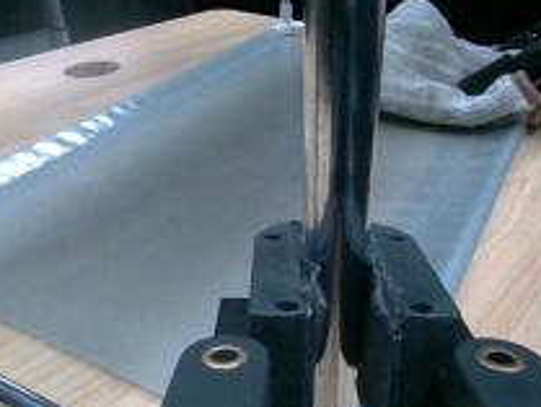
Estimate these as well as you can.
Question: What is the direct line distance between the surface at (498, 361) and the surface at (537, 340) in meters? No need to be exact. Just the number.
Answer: 0.16

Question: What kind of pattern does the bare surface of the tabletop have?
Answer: Light wood grain

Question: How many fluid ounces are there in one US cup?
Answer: There are 8 US fluid ounces in one US cup.

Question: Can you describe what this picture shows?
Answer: A black gripper holds a shiny metal rod upright above a wooden table, with a flat grey sheet and a crumpled pale knit fabric item behind it.

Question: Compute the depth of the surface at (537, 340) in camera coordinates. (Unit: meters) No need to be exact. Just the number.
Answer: 0.21

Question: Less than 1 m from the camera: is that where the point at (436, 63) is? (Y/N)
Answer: Y

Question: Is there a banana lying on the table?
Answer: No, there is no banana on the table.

